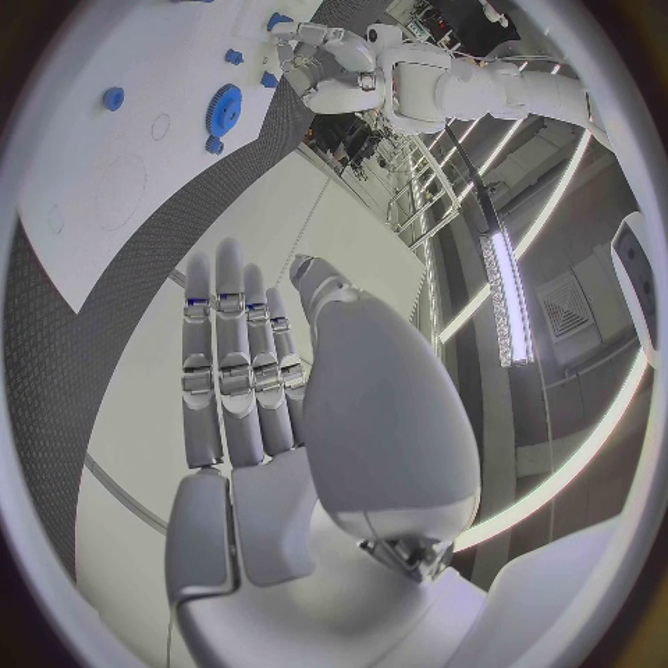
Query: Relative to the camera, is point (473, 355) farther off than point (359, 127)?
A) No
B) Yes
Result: B
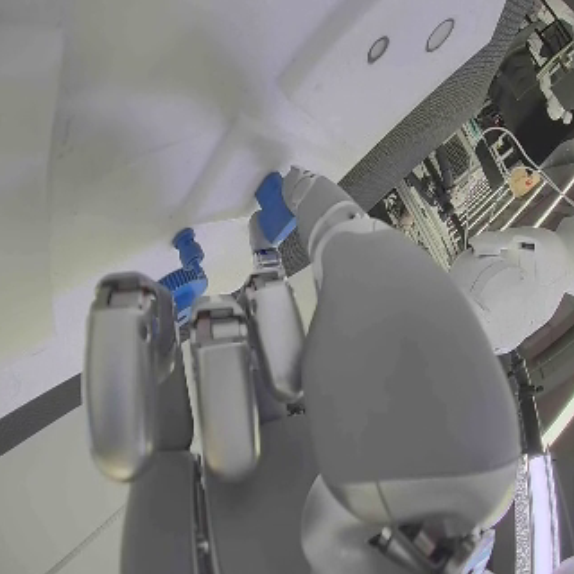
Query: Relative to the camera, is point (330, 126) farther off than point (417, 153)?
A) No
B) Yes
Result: A
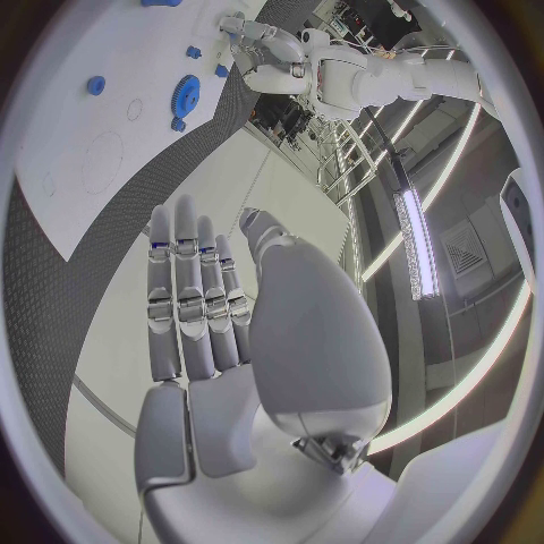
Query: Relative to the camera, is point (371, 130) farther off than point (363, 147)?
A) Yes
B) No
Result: A
